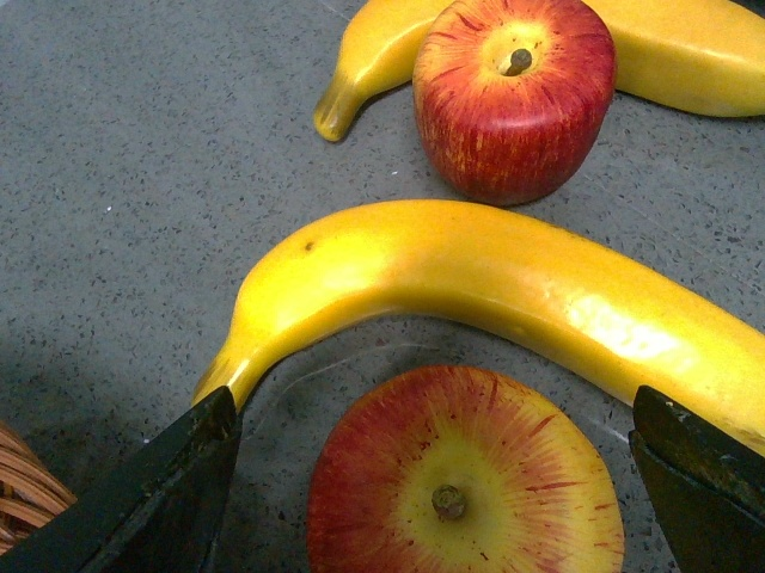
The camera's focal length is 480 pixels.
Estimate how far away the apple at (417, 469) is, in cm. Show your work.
True span ≈ 6.6 cm
Opposite edges: (314, 469), (606, 469)
Apparent span = 606 - 314 = 292 px
Distance from the camera = focal length × true span / apparent span = 480 × 6.6 / 292 = 10.8 cm
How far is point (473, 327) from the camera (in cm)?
17.8
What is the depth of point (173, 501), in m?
0.073
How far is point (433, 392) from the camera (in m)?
0.111
